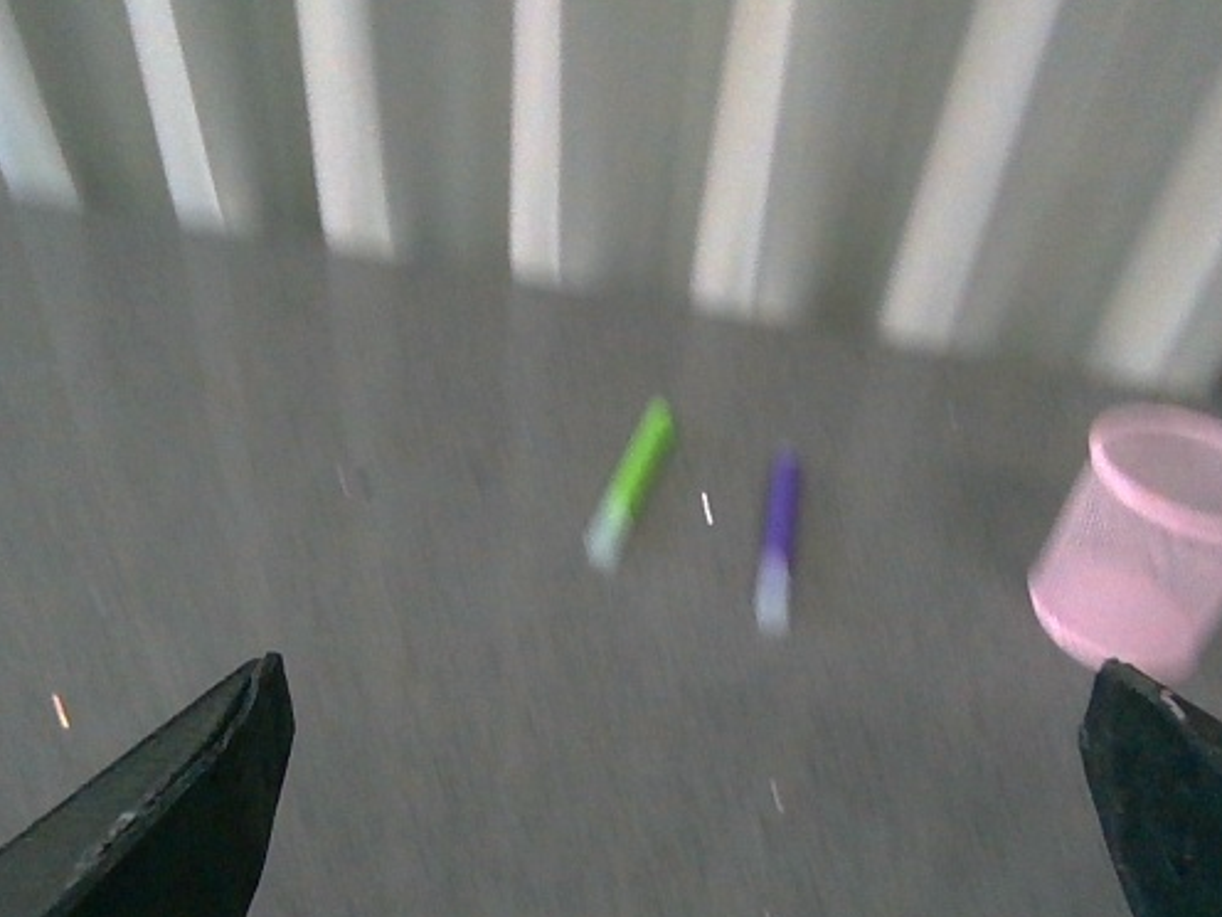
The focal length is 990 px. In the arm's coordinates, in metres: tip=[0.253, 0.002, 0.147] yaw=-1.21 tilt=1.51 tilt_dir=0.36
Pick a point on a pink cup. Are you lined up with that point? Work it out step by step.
Pink cup: at (1127, 582)
Going straight down, the gripper lands: below the picture
Error right in the picture ≈ 0.248 m
Error up in the picture ≈ 0.272 m
Picture right, in the arm's axes = (cos(yaw), sin(yaw)) = (cos(-1.21), sin(-1.21)) = (0.353, -0.936)
Picture up, in the arm's axes = (-sin(yaw), cos(yaw)) = (0.936, 0.353)
Move = error right × picture right + error up × picture up = 0.248 × (0.353, -0.936) + 0.272 × (0.936, 0.353) = (0.342, -0.136) m
Target = tip + move = (0.253, 0.002) + (0.342, -0.136) = (0.595, -0.134) m
Distance to move = √(0.342² + (-0.136)²) = 0.368 m
Lined up (within 0.02 m)? 0.368 ≥ 0.02, so no
